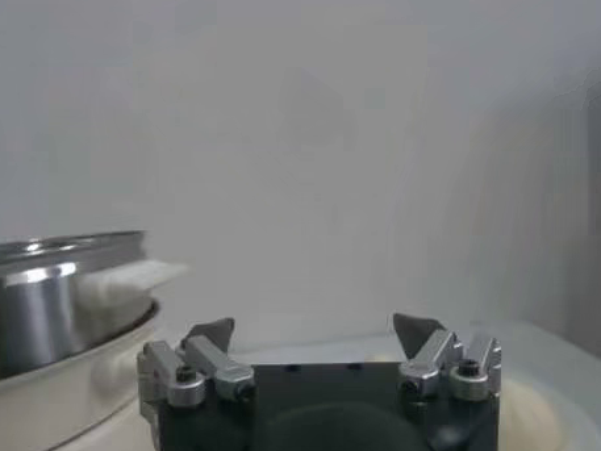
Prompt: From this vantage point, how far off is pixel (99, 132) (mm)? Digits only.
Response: 600

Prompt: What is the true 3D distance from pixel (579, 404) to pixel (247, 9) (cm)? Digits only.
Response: 61.5

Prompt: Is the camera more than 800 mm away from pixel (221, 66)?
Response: no

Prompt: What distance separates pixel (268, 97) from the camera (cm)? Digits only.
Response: 61.9

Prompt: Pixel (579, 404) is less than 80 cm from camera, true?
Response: yes

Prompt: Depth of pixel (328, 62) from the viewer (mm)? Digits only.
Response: 618

